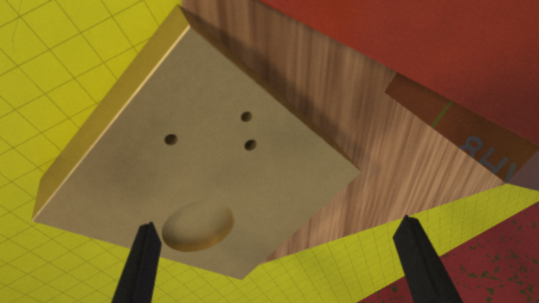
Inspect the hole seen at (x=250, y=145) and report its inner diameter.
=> 6 millimetres
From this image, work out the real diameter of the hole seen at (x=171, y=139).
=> 5 millimetres
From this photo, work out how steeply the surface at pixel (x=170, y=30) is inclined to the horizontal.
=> 90°
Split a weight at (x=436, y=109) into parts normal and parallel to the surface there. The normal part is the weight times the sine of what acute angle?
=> 0°
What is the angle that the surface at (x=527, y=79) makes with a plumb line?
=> 58°
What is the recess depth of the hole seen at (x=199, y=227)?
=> 5 millimetres
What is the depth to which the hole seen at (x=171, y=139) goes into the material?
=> 6 millimetres
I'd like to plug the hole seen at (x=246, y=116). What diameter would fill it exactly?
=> 5 millimetres
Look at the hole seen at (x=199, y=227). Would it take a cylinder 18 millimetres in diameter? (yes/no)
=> yes
